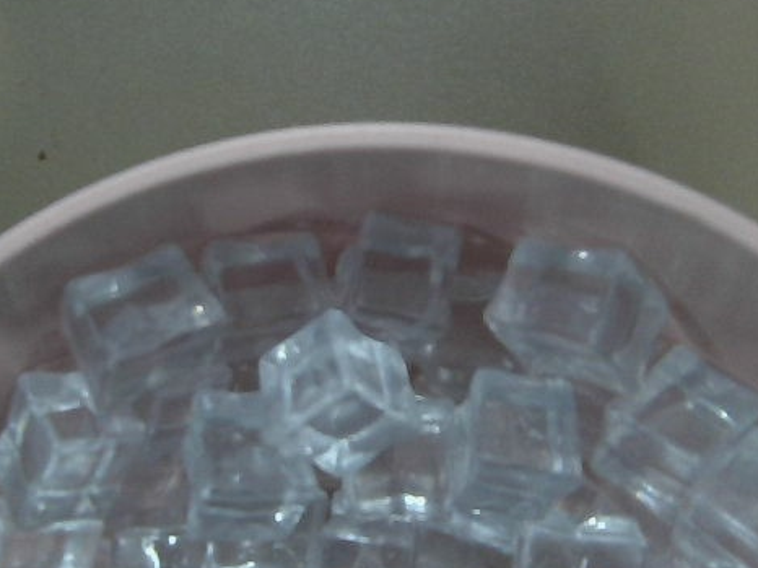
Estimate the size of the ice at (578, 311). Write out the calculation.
True size ≈ 2.9 cm
Edge pixels: (494, 294), (662, 329)
Apparent size = √((662 - 494)² + (329 - 294)²) = 172 px
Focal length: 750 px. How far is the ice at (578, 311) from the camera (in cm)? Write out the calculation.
Distance = focal length · true size / apparent size = 750 · 2.9 / 172 = 12.6 cm
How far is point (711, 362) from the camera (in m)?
0.13
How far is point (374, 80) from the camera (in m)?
0.20
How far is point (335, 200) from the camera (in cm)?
12.4
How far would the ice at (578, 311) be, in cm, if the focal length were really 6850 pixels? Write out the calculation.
Distance = focal length · true size / apparent size = 6850 · 2.9 / 172 = 115.5 cm
